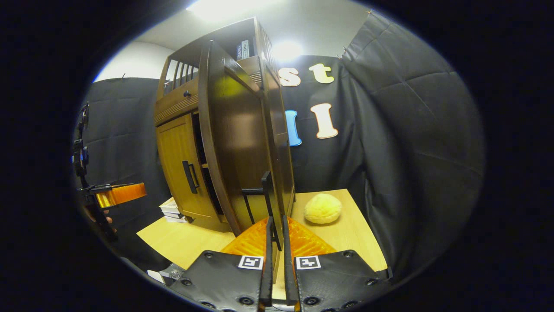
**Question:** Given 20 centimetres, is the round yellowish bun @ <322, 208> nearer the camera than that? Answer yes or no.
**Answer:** No

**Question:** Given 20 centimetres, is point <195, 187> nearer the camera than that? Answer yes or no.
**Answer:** No

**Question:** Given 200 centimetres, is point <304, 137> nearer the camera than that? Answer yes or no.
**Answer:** Yes

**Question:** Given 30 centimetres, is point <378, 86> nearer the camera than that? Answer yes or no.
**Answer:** No

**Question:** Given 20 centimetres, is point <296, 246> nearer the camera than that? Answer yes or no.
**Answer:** Yes

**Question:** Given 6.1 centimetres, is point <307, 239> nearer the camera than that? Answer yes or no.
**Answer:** No

